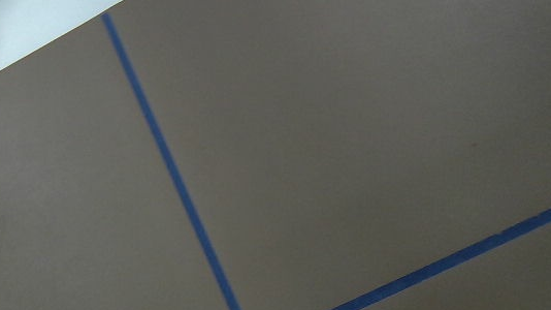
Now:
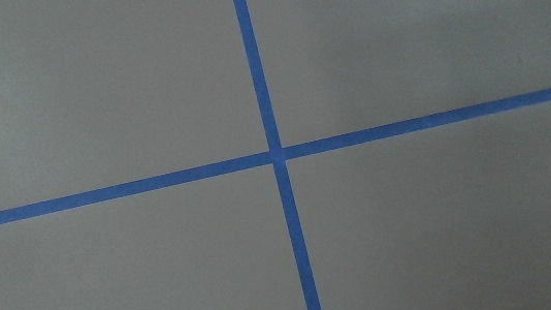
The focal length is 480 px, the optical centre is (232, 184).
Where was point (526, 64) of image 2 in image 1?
[458, 220]
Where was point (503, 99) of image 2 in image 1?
[443, 259]
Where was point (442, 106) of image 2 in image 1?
[388, 277]
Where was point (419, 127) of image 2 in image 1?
[372, 301]
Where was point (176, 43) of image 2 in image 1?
[153, 267]
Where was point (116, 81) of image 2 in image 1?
[111, 309]
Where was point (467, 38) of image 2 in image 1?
[398, 208]
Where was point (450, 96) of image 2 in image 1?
[394, 266]
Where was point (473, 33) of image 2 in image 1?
[401, 202]
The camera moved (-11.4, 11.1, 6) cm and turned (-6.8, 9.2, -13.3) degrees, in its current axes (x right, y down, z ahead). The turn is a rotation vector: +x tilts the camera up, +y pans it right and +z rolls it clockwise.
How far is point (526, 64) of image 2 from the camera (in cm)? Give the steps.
In image 1: (458, 220)
Lens distortion: small
Corrected for the turn = (458, 220) rotated by (6.8, -9.2, 13.3) degrees = (362, 202)
Parallax in x = 362 − 526 = -164 px
Pixels from centre = 362 − 232 = 130 px
Depth = (focal length × move right − pixels from centre × move ahead) / parallax = (480 × (-11.4) − 130 × 6) / (-164) = (-5472 − 780) / (-164) = -6252 / (-164) = 38.1 cm
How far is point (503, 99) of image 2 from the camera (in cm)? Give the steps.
In image 1: (443, 259)
Lens distortion: small
Corrected for the turn = (443, 259) rotated by (6.8, -9.2, 13.3) degrees = (340, 234)
Parallax in x = 340 − 503 = -163 px
Pixels from centre = 340 − 232 = 108 px
Depth = (focal length × move right − pixels from centre × move ahead) / parallax = (480 × (-11.4) − 108 × 6) / (-163) = (-5472 − 648) / (-163) = -6120 / (-163) = 37.5 cm
